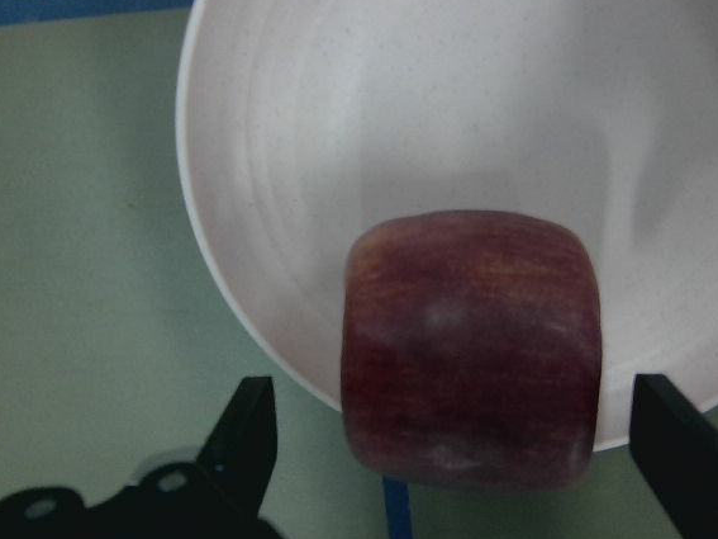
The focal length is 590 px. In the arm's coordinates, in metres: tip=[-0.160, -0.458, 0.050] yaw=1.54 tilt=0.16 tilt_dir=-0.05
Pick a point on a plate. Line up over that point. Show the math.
Plate: pixel (610, 93)
Going straight down, the gripper lands at: (451, 390)
Gap right in the image ≈ 0.049 m
Gap up in the image ≈ 0.072 m
Image right, in the arm's axes = (cos(yaw), sin(yaw)) = (cos(1.54), sin(1.54)) = (0.031, 1.000)
Image up, in the arm's axes = (-sin(yaw), cos(yaw)) = (-1.000, 0.031)
Move = gap right × image right + gap up × image up = 0.049 × (0.031, 1.000) + 0.072 × (-1.000, 0.031) = (-0.070, 0.051) m
Goal = tip + move = (-0.160, -0.458) + (-0.070, 0.051) = (-0.230, -0.407) m
Length of the move = √((-0.070)² + 0.051²) = 0.087 m
Lined up before the move (within 0.02 m)? 0.087 ≥ 0.02, so no
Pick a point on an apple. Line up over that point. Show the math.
Apple: pixel (470, 365)
Going straight down, the gripper lands at: (451, 390)
Gap right in the image ≈ 0.002 m
Gap up in the image ≈ 0.023 m
Image right, in the arm's axes = (cos(yaw), sin(yaw)) = (cos(1.54), sin(1.54)) = (0.031, 1.000)
Image up, in the arm's axes = (-sin(yaw), cos(yaw)) = (-1.000, 0.031)
Move = gap right × image right + gap up × image up = 0.002 × (0.031, 1.000) + 0.023 × (-1.000, 0.031) = (-0.023, 0.003) m
Goal = tip + move = (-0.160, -0.458) + (-0.023, 0.003) = (-0.183, -0.455) m
Length of the move = √((-0.023)² + 0.003²) = 0.023 m
Lined up before the move (within 0.02 m)? 0.023 ≥ 0.02, so no
